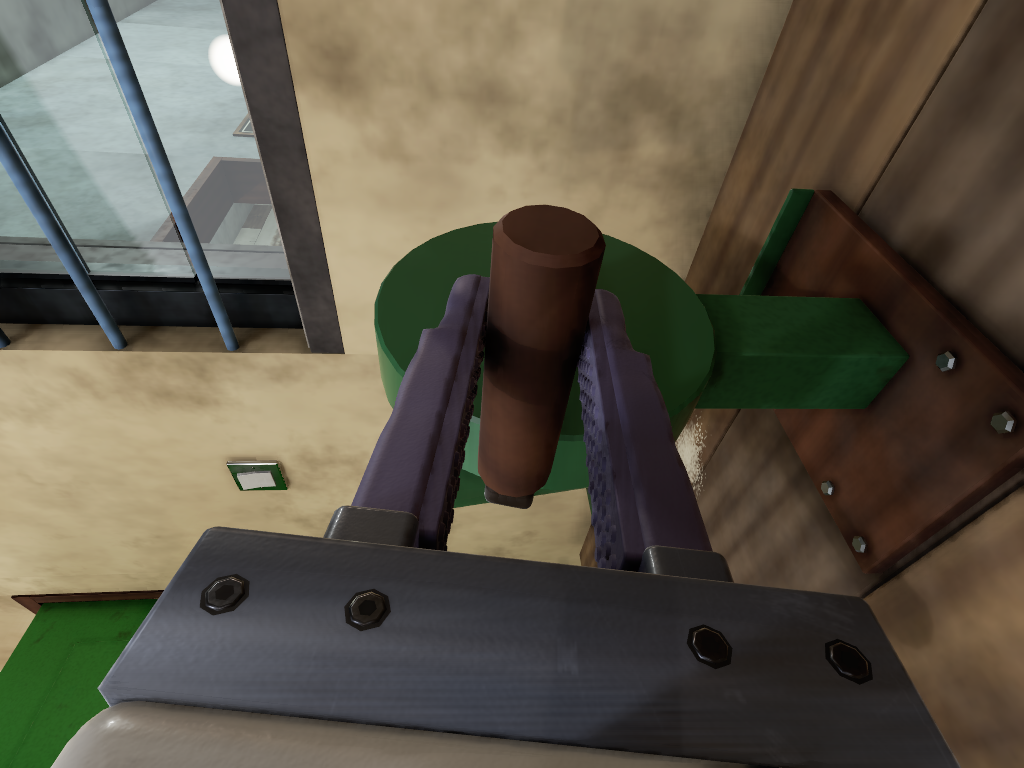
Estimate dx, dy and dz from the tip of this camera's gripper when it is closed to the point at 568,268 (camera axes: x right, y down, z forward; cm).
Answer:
(0.5, -0.1, -5.0)

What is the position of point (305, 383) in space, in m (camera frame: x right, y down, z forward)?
(-0.315, -0.001, 0.802)

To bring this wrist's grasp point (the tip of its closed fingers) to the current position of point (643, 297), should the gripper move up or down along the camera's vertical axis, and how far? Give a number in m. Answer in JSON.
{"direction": "up", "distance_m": 0.029}

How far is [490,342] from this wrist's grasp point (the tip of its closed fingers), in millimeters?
31

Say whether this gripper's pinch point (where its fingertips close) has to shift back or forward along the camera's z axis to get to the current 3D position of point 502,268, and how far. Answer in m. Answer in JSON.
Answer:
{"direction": "back", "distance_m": 0.045}

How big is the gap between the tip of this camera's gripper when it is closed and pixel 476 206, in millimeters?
487

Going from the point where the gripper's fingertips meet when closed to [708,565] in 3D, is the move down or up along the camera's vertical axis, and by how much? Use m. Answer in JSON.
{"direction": "down", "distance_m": 0.051}

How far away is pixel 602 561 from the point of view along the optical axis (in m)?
0.091

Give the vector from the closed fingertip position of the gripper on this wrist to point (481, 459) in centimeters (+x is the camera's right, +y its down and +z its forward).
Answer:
(-1.8, 5.0, 1.3)

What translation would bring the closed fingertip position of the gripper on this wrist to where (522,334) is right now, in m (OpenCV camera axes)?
(-0.005, 0.012, -0.036)

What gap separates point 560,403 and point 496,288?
0.140ft

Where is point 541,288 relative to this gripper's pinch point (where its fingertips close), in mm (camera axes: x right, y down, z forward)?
(0, 3, -47)

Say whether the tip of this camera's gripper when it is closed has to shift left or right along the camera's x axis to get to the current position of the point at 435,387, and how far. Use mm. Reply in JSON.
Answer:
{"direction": "left", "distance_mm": 23}

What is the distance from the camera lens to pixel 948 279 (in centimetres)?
31.6

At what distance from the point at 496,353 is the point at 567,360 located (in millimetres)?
19

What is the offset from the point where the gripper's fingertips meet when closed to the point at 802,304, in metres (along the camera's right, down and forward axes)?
(0.187, -0.029, 0.186)

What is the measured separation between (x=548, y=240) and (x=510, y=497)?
10.1cm

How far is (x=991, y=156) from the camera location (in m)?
0.291

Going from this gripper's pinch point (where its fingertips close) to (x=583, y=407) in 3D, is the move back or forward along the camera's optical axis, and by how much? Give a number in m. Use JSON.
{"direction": "back", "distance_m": 0.031}

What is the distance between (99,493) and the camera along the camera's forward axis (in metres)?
0.964
